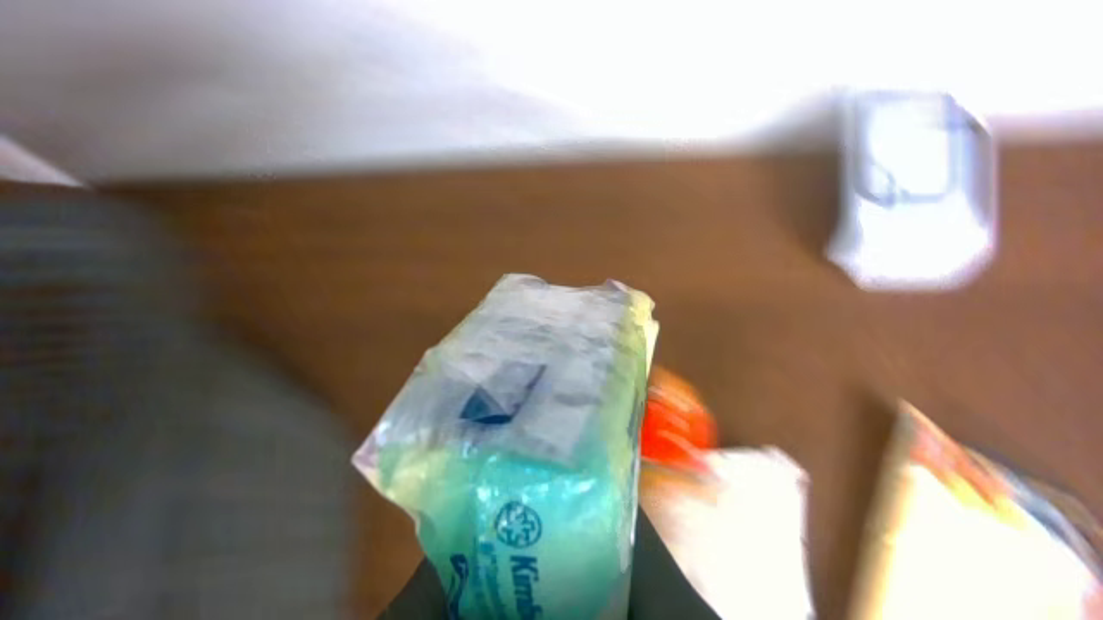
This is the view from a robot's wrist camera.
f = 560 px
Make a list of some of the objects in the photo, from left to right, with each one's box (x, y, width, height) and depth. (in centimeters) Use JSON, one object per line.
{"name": "dark gray fabric", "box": [0, 193, 355, 427], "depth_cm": 42.4}
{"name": "white plastic packet", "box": [639, 448, 176, 172], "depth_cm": 38.0}
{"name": "red tomato", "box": [641, 367, 76, 103], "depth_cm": 39.3}
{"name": "white plastic packet", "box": [826, 91, 172, 198], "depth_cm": 41.6}

